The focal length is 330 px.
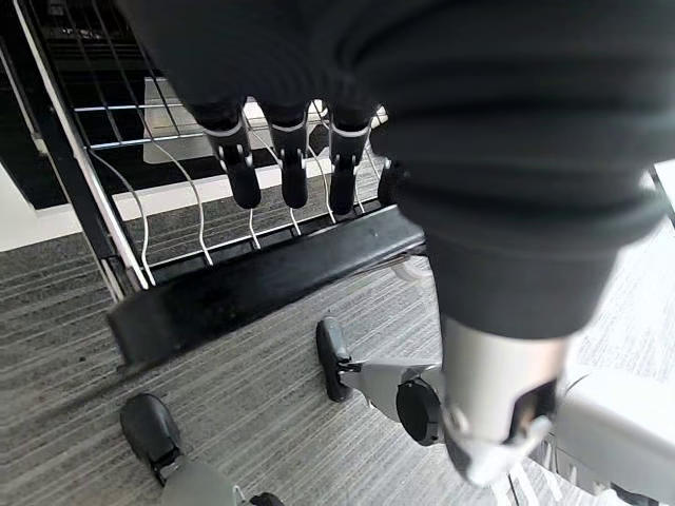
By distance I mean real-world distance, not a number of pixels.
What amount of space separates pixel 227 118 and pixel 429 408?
0.419 m

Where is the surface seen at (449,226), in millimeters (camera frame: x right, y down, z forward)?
(21, -9, 64)

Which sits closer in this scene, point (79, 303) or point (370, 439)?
point (79, 303)

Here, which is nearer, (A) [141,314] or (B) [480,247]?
(B) [480,247]

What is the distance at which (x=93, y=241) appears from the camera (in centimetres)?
17.5

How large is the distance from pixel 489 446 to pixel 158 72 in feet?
1.399

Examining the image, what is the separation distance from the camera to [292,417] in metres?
0.693

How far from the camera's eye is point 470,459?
121 millimetres

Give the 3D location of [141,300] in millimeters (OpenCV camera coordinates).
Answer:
(-62, 10, 103)

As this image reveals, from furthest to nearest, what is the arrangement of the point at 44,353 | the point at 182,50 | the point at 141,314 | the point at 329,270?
the point at 44,353 → the point at 329,270 → the point at 141,314 → the point at 182,50

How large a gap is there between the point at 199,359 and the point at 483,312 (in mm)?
661

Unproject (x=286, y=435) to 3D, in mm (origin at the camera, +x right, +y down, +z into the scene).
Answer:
(-114, 342, 677)

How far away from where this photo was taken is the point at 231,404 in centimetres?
64.4

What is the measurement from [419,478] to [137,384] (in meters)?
0.662

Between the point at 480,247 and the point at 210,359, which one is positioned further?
the point at 210,359

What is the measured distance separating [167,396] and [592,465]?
0.620 meters

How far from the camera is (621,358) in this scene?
145.6 cm

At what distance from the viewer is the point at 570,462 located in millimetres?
277

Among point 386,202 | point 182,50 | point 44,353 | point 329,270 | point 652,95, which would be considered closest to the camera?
point 652,95

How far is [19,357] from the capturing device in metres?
0.513

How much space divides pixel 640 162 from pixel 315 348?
0.742m

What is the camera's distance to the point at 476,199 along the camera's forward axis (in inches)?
2.37

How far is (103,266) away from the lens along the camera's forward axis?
174 mm
